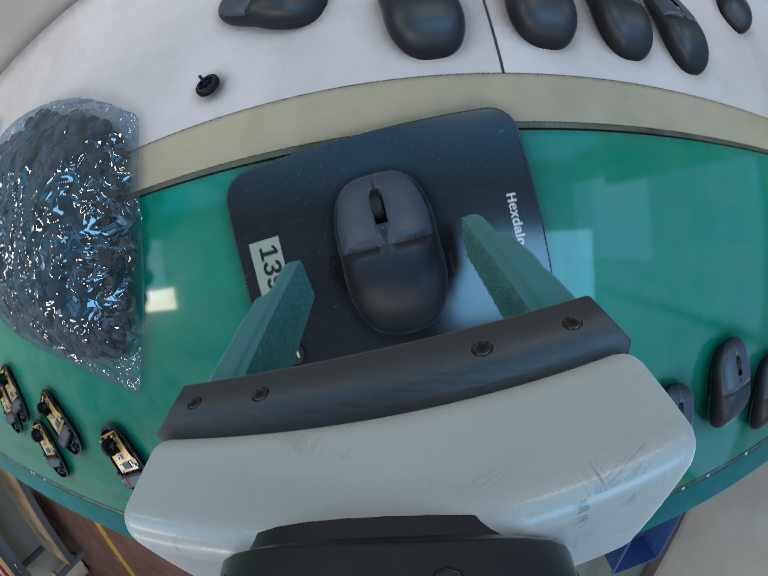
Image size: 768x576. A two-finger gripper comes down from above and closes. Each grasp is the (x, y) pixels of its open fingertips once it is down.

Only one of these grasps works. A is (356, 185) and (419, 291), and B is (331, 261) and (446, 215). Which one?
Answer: B

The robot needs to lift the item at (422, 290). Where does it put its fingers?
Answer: [[329, 268], [455, 238]]

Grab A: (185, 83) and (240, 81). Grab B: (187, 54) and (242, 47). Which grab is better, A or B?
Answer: A

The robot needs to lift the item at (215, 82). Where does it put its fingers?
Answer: [[195, 107], [226, 66]]

